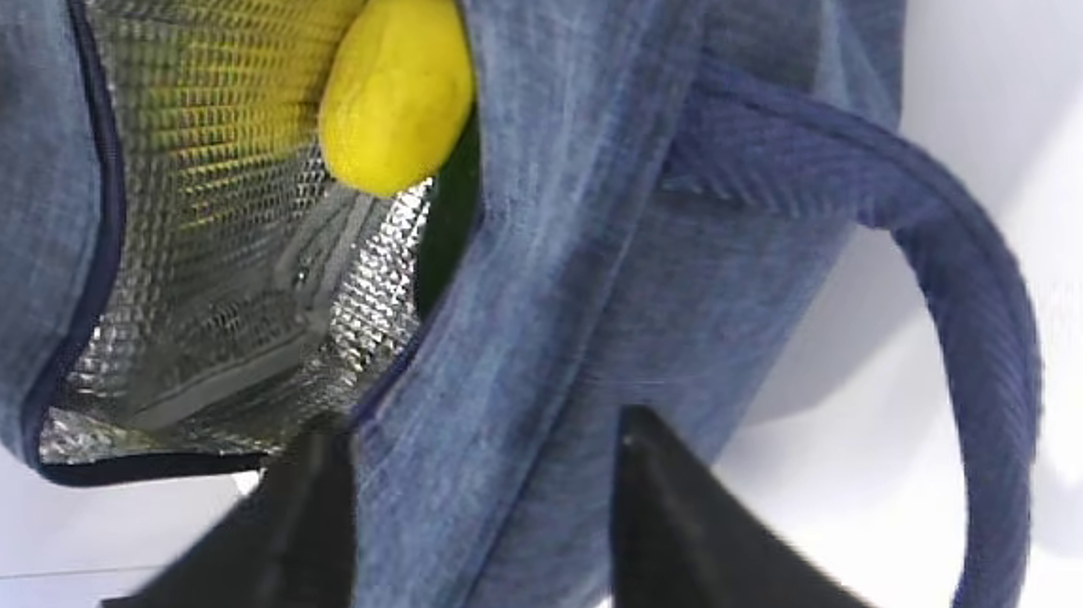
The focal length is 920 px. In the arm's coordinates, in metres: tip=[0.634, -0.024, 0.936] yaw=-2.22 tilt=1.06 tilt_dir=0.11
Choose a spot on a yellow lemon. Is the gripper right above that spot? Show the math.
Yellow lemon: pixel (397, 87)
Going straight down, the gripper lands at: (983, 493)
Error right in the image ≈ -0.117 m
Error up in the image ≈ 0.123 m
Image right, in the arm's axes = (cos(yaw), sin(yaw)) = (cos(-2.22), sin(-2.22)) = (-0.605, -0.797)
Image up, in the arm's axes = (-sin(yaw), cos(yaw)) = (0.797, -0.605)
Move = error right × image right + error up × image up = -0.117 × (-0.605, -0.797) + 0.123 × (0.797, -0.605) = (0.169, 0.019) m
Target = tip + move = (0.634, -0.024) + (0.169, 0.019) = (0.803, -0.005) m
Length of the move = √(0.169² + 0.019²) = 0.170 m
Lined up (within 0.02 m)? 0.170 ≥ 0.02, so no
